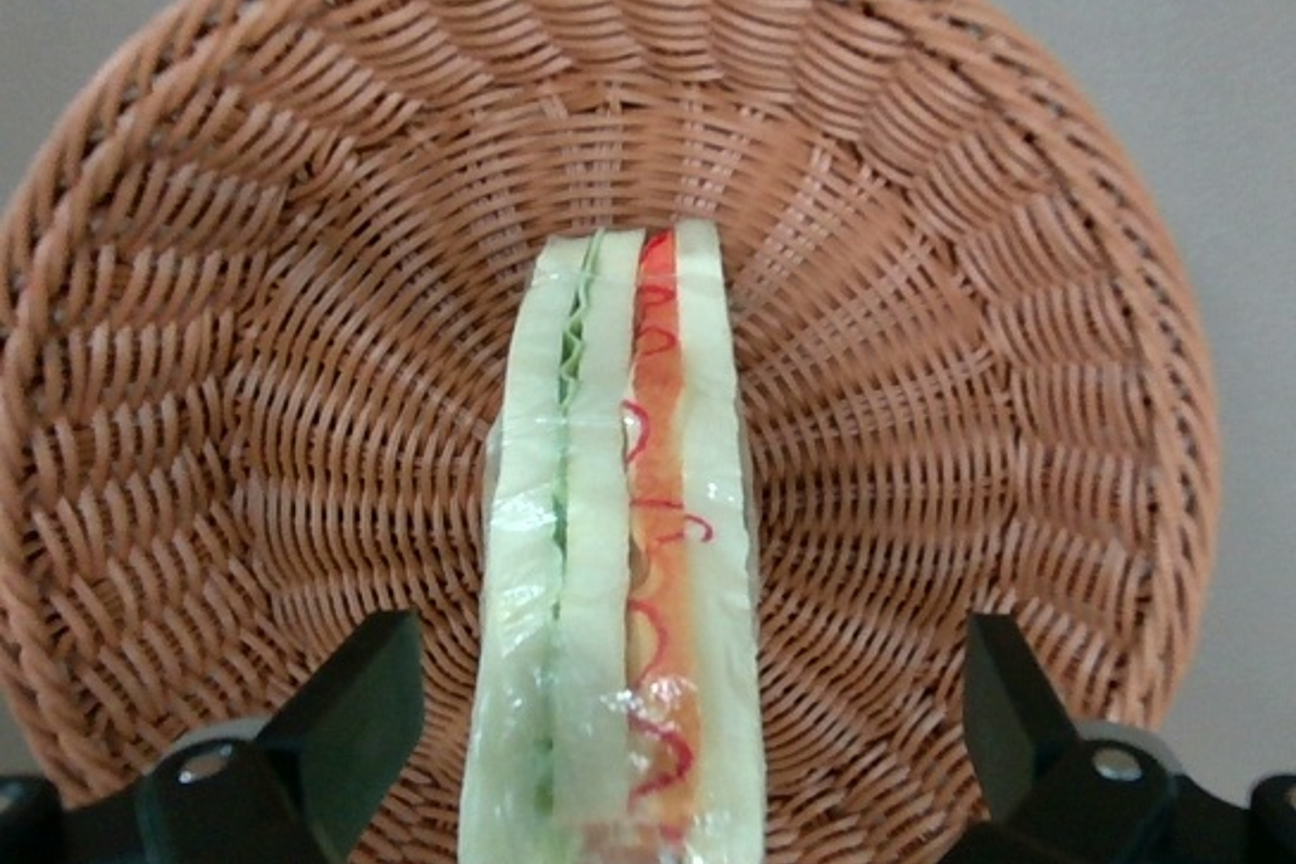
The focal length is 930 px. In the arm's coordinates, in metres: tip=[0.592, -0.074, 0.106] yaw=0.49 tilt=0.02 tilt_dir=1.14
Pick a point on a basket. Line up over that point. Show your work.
Basket: pixel (277, 227)
Where the gripper would land: (700, 629)
Gap right in the image ≈ -0.115 m
Gap up in the image ≈ 0.068 m
Image right, in the arm's axes = (cos(yaw), sin(yaw)) = (cos(0.49), sin(0.49)) = (0.882, 0.471)
Image up, in the arm's axes = (-sin(yaw), cos(yaw)) = (-0.471, 0.882)
Move = gap right · image right + gap up · image up = -0.115 · (0.882, 0.471) + 0.068 · (-0.471, 0.882) = (-0.133, 0.006) m
Target = tip + move = (0.592, -0.074) + (-0.133, 0.006) = (0.459, -0.068) m
Distance to move = √((-0.133)² + 0.006²) = 0.133 m
Lined up before moving (within 0.02 m)? 0.133 ≥ 0.02, so no
